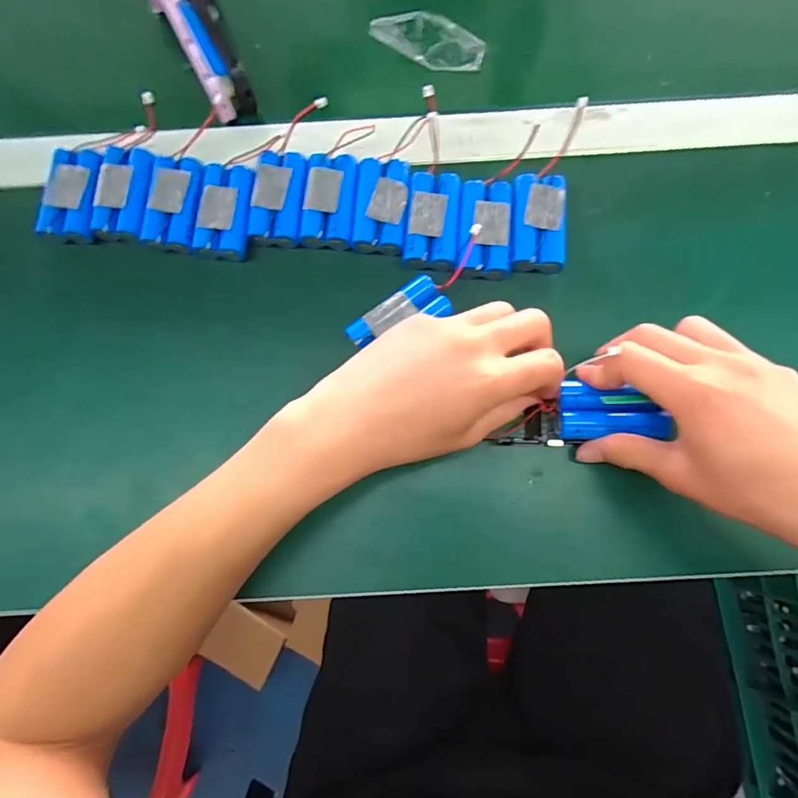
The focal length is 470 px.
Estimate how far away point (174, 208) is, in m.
0.320
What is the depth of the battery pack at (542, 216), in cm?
32.7
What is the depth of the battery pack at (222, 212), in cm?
32.8
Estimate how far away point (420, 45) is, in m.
0.373
